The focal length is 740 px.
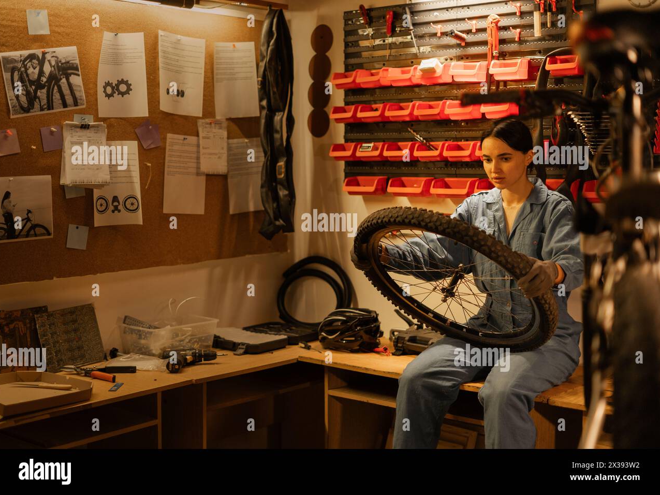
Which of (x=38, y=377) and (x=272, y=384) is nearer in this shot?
(x=38, y=377)

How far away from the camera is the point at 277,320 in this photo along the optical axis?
12.4 feet

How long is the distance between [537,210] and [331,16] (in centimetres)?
153

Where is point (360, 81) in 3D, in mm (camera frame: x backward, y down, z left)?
(-3281, -739, -134)

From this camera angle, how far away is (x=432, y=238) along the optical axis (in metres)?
2.68

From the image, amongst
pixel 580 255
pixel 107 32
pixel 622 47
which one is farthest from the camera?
pixel 107 32

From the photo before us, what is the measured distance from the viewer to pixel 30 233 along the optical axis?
2774 millimetres

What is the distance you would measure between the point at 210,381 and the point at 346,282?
0.84m

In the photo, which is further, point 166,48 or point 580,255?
point 166,48

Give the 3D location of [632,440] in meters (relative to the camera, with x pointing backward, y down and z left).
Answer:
(-0.85, 0.22, -0.35)

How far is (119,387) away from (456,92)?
1.79 m

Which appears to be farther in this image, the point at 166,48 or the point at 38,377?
the point at 166,48

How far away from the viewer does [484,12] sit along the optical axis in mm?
3003

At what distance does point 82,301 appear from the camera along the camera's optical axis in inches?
117

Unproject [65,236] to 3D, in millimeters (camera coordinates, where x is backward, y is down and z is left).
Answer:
(-2895, -42, 1039)

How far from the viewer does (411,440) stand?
8.34 ft

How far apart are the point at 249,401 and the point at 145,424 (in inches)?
27.5

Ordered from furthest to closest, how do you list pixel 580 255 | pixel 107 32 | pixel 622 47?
pixel 107 32 → pixel 580 255 → pixel 622 47

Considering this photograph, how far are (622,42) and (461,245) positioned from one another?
1811 mm

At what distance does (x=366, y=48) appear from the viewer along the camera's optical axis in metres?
3.37

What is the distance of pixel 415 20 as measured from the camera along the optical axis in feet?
10.5

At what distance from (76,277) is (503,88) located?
6.22 feet

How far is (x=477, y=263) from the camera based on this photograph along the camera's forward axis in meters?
2.64
